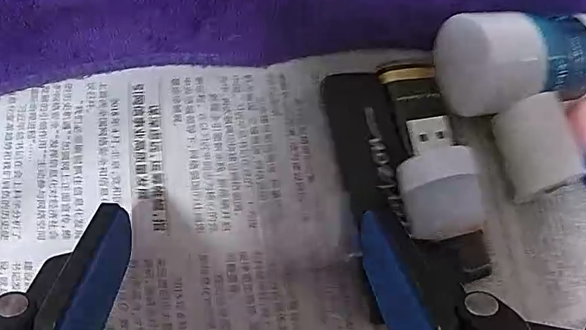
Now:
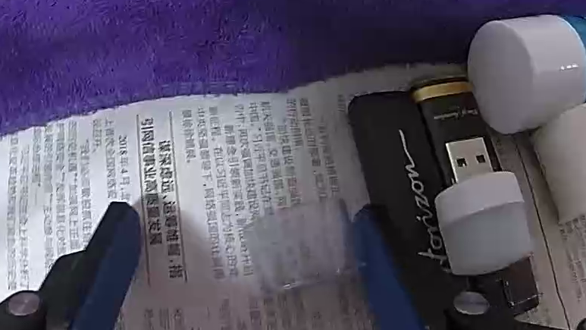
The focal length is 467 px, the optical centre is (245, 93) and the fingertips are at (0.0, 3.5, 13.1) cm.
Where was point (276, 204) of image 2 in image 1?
[254, 167]
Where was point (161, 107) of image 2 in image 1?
[152, 74]
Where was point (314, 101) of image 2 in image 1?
[290, 77]
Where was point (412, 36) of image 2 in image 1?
[384, 24]
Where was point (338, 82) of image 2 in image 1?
[314, 61]
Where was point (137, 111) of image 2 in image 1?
[129, 77]
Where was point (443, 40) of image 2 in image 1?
[411, 29]
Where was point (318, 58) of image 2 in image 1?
[297, 39]
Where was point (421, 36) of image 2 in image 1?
[392, 24]
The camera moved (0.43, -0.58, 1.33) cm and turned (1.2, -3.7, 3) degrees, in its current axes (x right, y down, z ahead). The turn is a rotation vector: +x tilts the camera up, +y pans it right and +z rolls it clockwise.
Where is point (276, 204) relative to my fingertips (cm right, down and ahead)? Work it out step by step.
In image 1: (254, 167)
Lens distortion: small
With the camera's turn undone = (254, 167) rotated by (-1.2, 3.7, -3) degrees = (288, 176)
Parallax in y = 176 − 204 = -28 px
Pixels from centre = 176 − 93 = 83 px
Depth = (focal length × move down − pixels from centre × move ahead) ÷ parallax = (467 × (-0.58) − 83 × 1.33) ÷ (-28) = (-270.86 − 110.39) ÷ (-28) = -381.25 ÷ (-28) = 13.6 cm
Right of the camera = (x − centre x) × depth ÷ focal length = (276 − 245) × 13.6 ÷ 467 = 0.9 cm
Down from the camera = (y − centre y) × depth ÷ focal length = (204 − 93) × 13.6 ÷ 467 = 3.2 cm
From the fingertips = (right, down, depth) − fingertips = (0.9, 3.2, 13.6) − (0.0, 3.5, 13.1) = (0.9, -0.3, 0.5) cm
Between the fingers? maybe
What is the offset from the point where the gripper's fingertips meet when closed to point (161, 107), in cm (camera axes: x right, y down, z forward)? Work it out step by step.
In image 1: (152, 74)
Lens distortion: small
With the camera's turn undone = (152, 74) rotated by (-1.2, 3.7, -3) degrees = (182, 88)
Parallax in x = 182 − 161 = 21 px
Pixels from centre = 182 − 245 = -63 px
Depth = (focal length × move right − pixels from centre × move ahead) ÷ parallax = (467 × 0.43 − (-63) × 1.33) ÷ 21 = (200.81 − (-83.79)) ÷ 21 = 284.6 ÷ 21 = 13.6 cm
Right of the camera = (x − centre x) × depth ÷ focal length = (161 − 245) × 13.6 ÷ 467 = -2.4 cm
Down from the camera = (y − centre y) × depth ÷ focal length = (107 − 93) × 13.6 ÷ 467 = 0.4 cm
From the fingertips = (right, down, depth) − fingertips = (-2.4, 0.4, 13.6) − (0.0, 3.5, 13.1) = (-2.4, -3.1, 0.5) cm
Between the fingers? no
